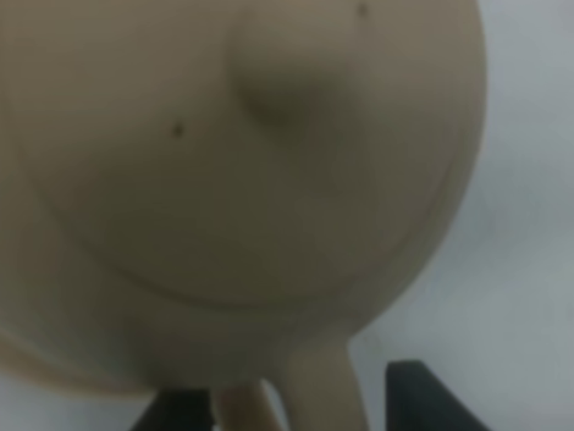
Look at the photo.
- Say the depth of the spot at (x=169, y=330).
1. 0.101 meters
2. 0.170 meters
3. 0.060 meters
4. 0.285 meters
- 1. 0.101 meters
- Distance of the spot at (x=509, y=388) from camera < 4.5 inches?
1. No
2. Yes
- 1. No
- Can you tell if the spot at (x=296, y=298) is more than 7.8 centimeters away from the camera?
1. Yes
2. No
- 1. Yes
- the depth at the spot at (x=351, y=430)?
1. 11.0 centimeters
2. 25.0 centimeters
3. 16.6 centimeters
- 1. 11.0 centimeters
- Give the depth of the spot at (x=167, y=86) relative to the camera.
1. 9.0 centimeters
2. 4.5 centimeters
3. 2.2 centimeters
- 1. 9.0 centimeters
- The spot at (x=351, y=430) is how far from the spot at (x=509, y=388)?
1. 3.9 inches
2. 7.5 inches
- 1. 3.9 inches
